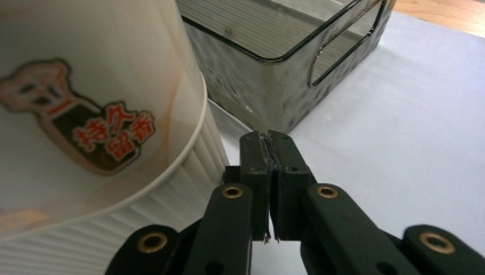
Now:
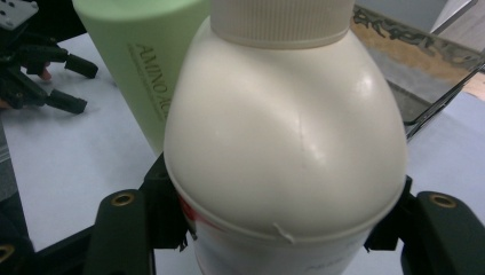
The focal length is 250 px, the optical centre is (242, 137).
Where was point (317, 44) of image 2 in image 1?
out of view
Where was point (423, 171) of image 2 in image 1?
[347, 130]
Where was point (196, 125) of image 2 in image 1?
out of view
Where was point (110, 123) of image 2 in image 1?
out of view
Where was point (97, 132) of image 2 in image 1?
out of view
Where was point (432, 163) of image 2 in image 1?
[360, 117]
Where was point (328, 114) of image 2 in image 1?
out of view
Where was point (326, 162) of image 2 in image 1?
out of view
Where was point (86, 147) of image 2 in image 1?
out of view
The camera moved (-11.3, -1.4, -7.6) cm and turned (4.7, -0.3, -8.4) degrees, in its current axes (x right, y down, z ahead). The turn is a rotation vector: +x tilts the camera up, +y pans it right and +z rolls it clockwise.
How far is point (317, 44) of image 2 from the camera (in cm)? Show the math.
Match in image 1: out of view, so can't triangulate
Depth by eye ~ 6.3 cm
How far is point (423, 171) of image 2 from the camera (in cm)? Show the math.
Match in image 1: (347, 130)
Lens distortion: small
Corrected for the turn = (347, 130) rotated by (-4.7, 0.3, 8.4) degrees = (347, 166)
Disparity in x = 347 - 423 = -76 px
Pixels from centre = 347 - 242 = 105 px
Depth = (focal length * move right - pixels from centre * move ahead) / disparity = (250 * (-11.3) - 105 * (-7.6)) / (-76) = (-2825 - (-798)) / (-76) = -2027 / (-76) = 26.7 cm
